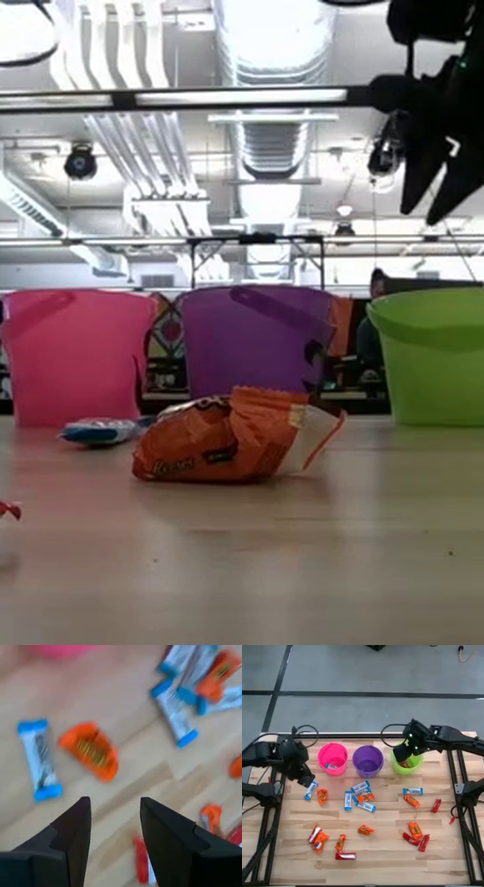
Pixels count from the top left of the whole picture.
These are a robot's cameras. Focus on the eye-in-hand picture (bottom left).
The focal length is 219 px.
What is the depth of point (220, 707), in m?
0.32
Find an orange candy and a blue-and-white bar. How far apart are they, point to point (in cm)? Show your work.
Orange candy: pixel (89, 752), depth ~ 26.8 cm
Blue-and-white bar: pixel (39, 760), depth ~ 26.1 cm
Offset in the image plane ~ 6.0 cm
Depth offset = 26.8 - 26.1 = 0.7 cm
Straight-line distance = sqrt(offset in the image plane**2 + depth offset**2) = sqrt(6.0**2 + 0.7**2) = 6.0 cm
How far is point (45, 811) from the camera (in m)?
0.28
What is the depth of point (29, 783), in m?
0.27
